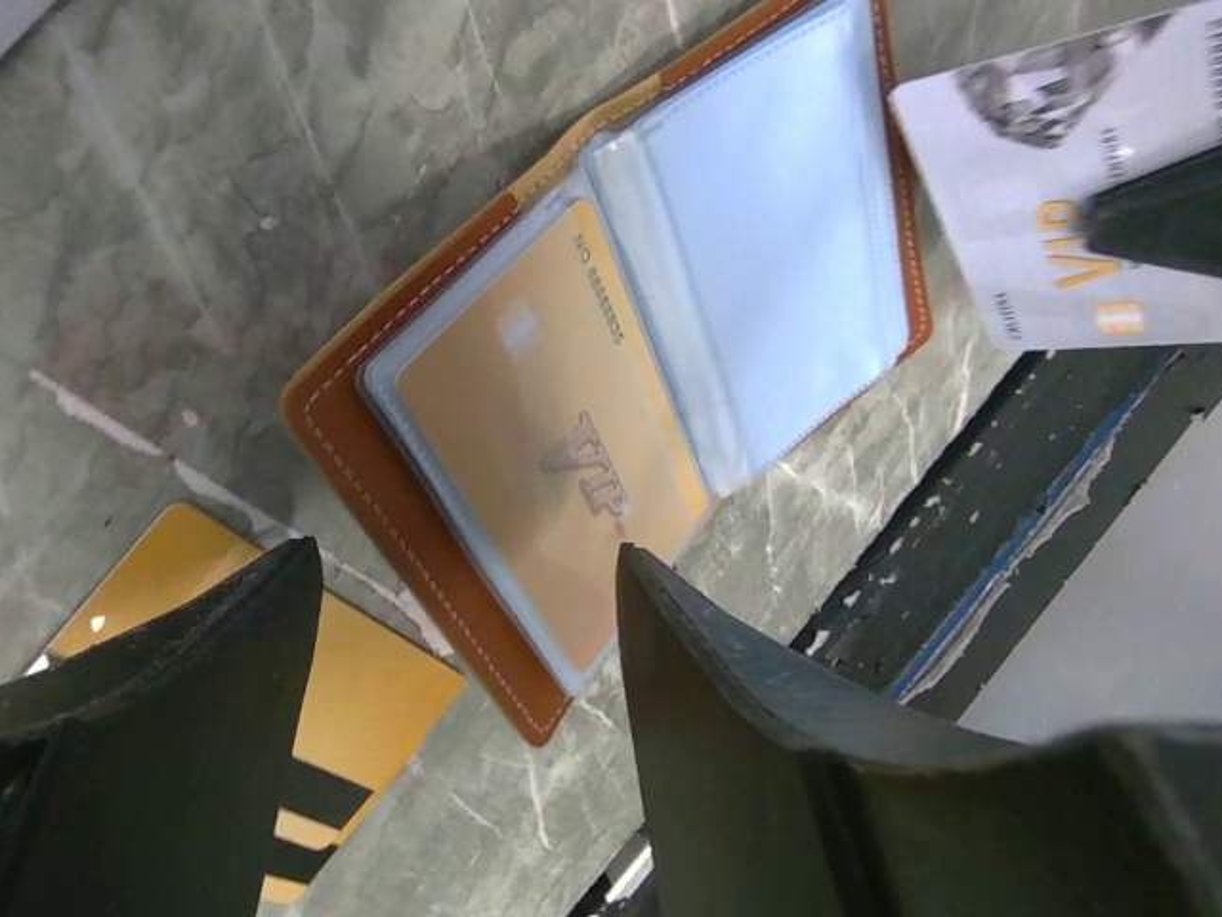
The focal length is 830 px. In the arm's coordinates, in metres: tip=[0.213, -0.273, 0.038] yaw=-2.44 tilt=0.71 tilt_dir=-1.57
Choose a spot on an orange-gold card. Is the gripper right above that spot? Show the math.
Orange-gold card: pixel (533, 396)
Where the gripper would land: (463, 557)
Gap right in the image ≈ 0.017 m
Gap up in the image ≈ 0.026 m
Image right, in the arm's axes = (cos(yaw), sin(yaw)) = (cos(-2.44), sin(-2.44)) = (-0.764, -0.645)
Image up, in the arm's axes = (-sin(yaw), cos(yaw)) = (0.645, -0.764)
Move = gap right * image right + gap up * image up = 0.017 * (-0.764, -0.645) + 0.026 * (0.645, -0.764) = (0.004, -0.031) m
New position = tip + move = (0.213, -0.273) + (0.004, -0.031) = (0.217, -0.304) m
Distance to move = sqrt(0.004^2 + (-0.031)^2) = 0.031 m
Lined up (within 0.02 m)? 0.031 >= 0.02, so no
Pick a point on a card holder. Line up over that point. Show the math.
Card holder: pixel (730, 172)
Where the gripper would land: (463, 557)
Gap right in the image ≈ 0.067 m
Gap up in the image ≈ 0.065 m
Image right, in the arm's axes = (cos(yaw), sin(yaw)) = (cos(-2.44), sin(-2.44)) = (-0.764, -0.645)
Image up, in the arm's axes = (-sin(yaw), cos(yaw)) = (0.645, -0.764)
Move = gap right * image right + gap up * image up = 0.067 * (-0.764, -0.645) + 0.065 * (0.645, -0.764) = (-0.009, -0.093) m
New position = tip + move = (0.213, -0.273) + (-0.009, -0.093) = (0.204, -0.366) m
Distance to move = sqrt((-0.009)^2 + (-0.093)^2) = 0.093 m
Lined up before moving (within 0.02 m)? 0.093 >= 0.02, so no
